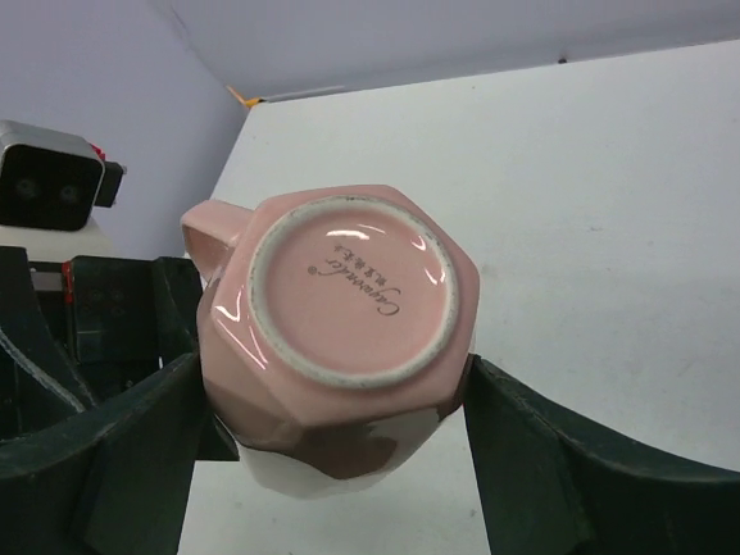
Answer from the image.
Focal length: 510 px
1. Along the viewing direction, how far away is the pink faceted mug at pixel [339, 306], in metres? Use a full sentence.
The pink faceted mug at pixel [339, 306] sits 0.107m from the camera.
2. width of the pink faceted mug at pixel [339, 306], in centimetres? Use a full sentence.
A gripper closing on the pink faceted mug at pixel [339, 306] needs an opening of about 6.2cm.
